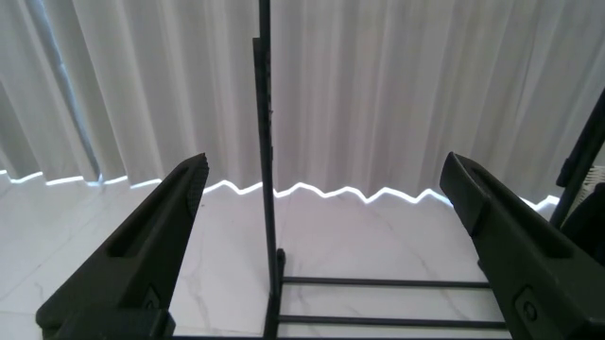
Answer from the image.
The distance between the lens and pixel (392,233) is 122cm.
The depth of pixel (66,125) is 135cm.
Out of pixel (365,180) and pixel (31,300), the one further from the camera is pixel (365,180).
From the lens, pixel (585,94) is about 116cm away.
In the depth comparison of pixel (369,75) and pixel (8,144), the closer one is pixel (369,75).
